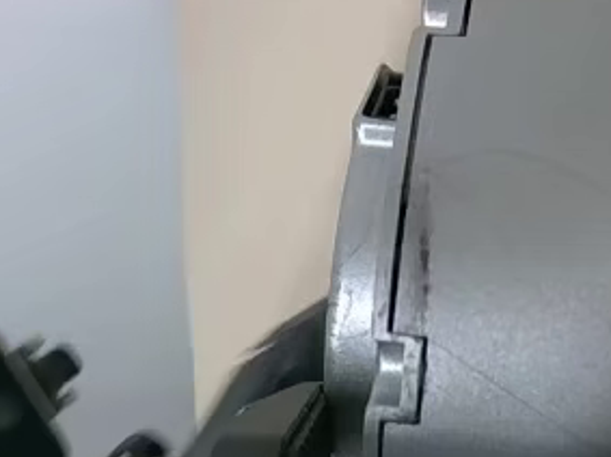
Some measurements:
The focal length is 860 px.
Question: If I'm looking through this camera, how far away is the housing seen at (553,337) (m)? Just the number.
Answer: 0.079

Question: If I'm looking through this camera, how far away is the spot at pixel (357,436) (m)? Just the number.
Answer: 0.092

Question: If I'm looking through this camera, how far away is the spot at pixel (324,430) (m)? Just the number.
Answer: 0.090

Question: If I'm looking through this camera, how far away is the spot at pixel (355,270) (m)? Just the number.
Answer: 0.090

Question: If I'm looking through this camera, how far away is the spot at pixel (545,289) (m)? Just the number.
Answer: 0.080

Question: If I'm looking through this camera, how far away is the spot at pixel (547,307) (m)? Just the number.
Answer: 0.080

Question: How far does the camera sit from the spot at pixel (553,11) (m)? Just the number.
Answer: 0.095

